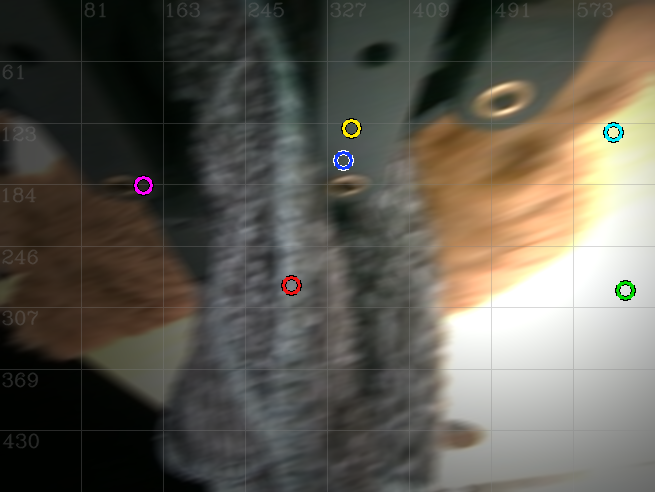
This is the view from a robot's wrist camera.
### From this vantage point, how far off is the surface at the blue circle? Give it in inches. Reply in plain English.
Around 2.8 inches.

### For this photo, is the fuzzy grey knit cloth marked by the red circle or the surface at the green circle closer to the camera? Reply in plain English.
That's the fuzzy grey knit cloth marked by the red circle.

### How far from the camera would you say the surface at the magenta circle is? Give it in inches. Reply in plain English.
2.9 inches from the camera.

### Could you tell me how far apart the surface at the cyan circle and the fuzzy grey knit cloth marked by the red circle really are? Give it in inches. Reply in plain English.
7.7 inches or so.

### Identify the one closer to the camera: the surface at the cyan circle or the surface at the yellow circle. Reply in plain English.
The surface at the yellow circle, it seems.

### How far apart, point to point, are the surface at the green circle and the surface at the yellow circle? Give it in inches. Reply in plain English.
Best guess: 10.3 inches.

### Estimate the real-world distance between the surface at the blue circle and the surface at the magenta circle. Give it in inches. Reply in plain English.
roughly 1.3 inches

